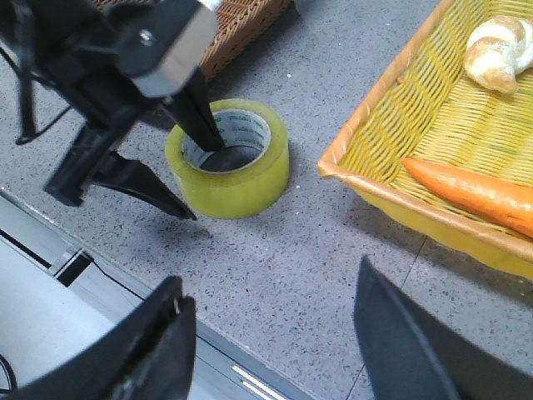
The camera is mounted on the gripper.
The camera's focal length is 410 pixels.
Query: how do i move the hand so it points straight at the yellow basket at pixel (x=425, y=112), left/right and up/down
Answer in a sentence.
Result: For a straight-on approach to the yellow basket at pixel (x=425, y=112), shift the end effector 6 in to the right and 0 in up.
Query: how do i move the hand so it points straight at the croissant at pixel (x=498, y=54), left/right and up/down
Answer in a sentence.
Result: For a straight-on approach to the croissant at pixel (x=498, y=54), shift the end effector 9 in to the right and 2 in up.
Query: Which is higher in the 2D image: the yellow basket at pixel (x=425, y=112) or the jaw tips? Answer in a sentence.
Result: The yellow basket at pixel (x=425, y=112) is higher in the 2D image.
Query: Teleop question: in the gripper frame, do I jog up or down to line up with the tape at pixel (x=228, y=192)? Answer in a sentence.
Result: To aim directly at the tape at pixel (x=228, y=192), the end effector must shift, in its own frame, down.
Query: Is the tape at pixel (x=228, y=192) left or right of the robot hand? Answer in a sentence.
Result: Aligning the TCP with the tape at pixel (x=228, y=192) requires a shift to the left.
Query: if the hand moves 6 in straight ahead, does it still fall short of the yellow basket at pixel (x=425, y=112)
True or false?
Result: true
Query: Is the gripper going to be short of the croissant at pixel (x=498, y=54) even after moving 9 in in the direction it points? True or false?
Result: true
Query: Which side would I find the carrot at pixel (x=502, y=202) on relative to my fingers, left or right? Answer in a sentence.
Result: The carrot at pixel (x=502, y=202) is positioned to the gripper's right.
